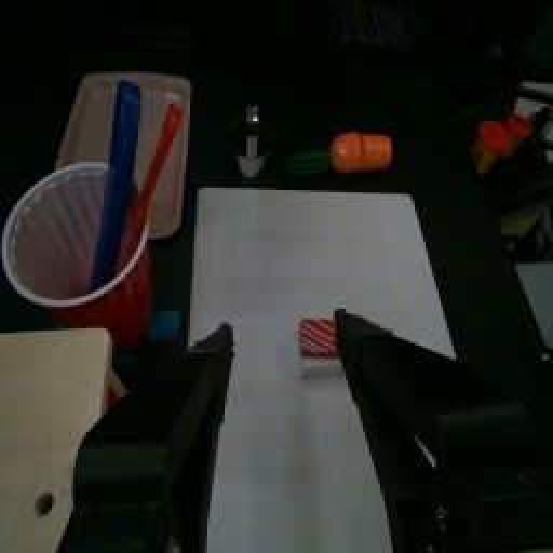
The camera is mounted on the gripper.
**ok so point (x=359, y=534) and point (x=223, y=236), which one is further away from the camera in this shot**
point (x=223, y=236)

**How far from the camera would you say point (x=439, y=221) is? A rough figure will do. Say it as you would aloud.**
forty centimetres

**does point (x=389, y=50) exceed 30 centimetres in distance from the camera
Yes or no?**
yes

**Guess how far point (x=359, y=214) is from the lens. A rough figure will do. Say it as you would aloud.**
thirty-nine centimetres

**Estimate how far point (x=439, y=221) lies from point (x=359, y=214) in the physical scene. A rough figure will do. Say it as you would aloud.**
ten centimetres

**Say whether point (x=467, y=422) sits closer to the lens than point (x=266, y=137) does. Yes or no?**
yes

